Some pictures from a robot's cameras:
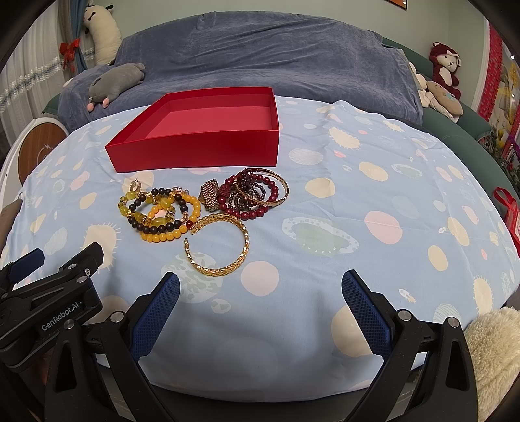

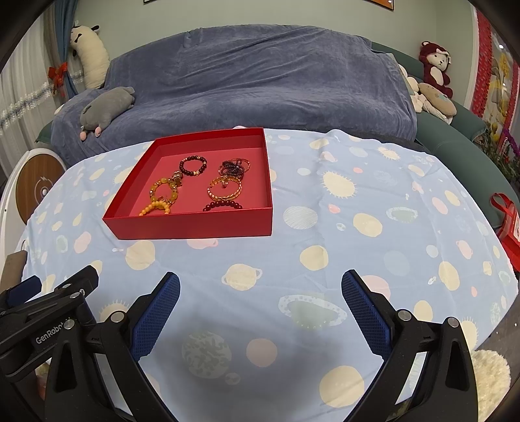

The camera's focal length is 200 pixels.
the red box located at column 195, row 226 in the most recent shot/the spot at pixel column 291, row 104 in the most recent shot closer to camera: the red box located at column 195, row 226 in the most recent shot
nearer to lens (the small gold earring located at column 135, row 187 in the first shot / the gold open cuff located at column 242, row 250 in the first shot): the gold open cuff
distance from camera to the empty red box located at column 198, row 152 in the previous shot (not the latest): 0.227 m
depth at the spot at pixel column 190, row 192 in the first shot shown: 0.214 m
